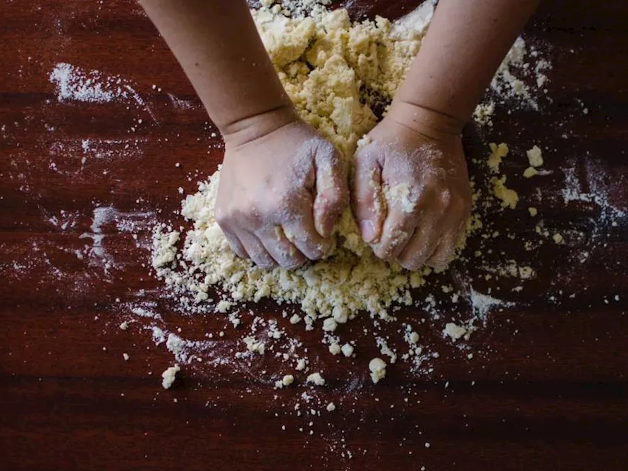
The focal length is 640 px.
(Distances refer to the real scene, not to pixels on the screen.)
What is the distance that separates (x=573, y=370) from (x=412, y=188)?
0.90 feet

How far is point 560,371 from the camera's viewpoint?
0.68m

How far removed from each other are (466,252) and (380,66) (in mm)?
232

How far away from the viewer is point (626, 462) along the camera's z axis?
2.21ft

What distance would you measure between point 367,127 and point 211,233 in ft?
0.67

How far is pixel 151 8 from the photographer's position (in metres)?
0.57

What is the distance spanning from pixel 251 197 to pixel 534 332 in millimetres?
339

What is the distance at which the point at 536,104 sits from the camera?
735mm

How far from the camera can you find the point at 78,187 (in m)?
0.73

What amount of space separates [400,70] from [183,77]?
0.25 metres

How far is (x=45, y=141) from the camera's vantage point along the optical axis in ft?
2.45

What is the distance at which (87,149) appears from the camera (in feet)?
2.42

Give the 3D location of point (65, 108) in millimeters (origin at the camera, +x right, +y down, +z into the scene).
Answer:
(-283, -145, 750)

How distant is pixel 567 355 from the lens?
686 mm

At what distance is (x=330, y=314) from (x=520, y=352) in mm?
210

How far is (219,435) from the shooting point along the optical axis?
2.24 ft

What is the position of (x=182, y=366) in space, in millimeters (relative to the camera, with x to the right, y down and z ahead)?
(-140, 139, 695)

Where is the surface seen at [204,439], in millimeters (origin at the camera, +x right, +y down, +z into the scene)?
(-115, 214, 683)

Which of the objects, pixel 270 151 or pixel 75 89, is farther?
pixel 75 89
